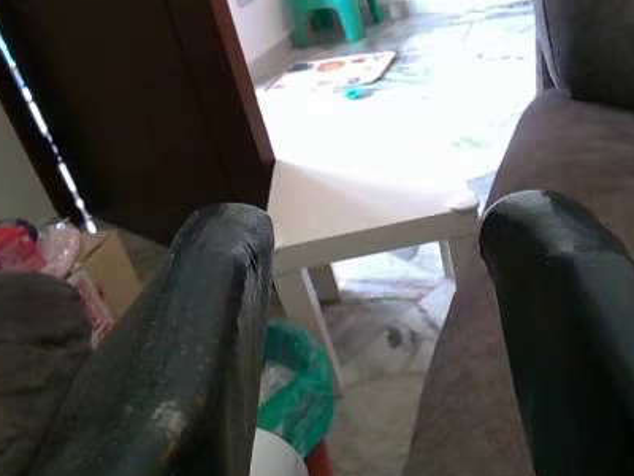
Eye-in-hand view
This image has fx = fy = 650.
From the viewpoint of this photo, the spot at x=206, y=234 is 8.7 cm away.
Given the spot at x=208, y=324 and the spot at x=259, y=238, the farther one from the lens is the spot at x=259, y=238.
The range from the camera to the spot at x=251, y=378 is 8.1 cm.
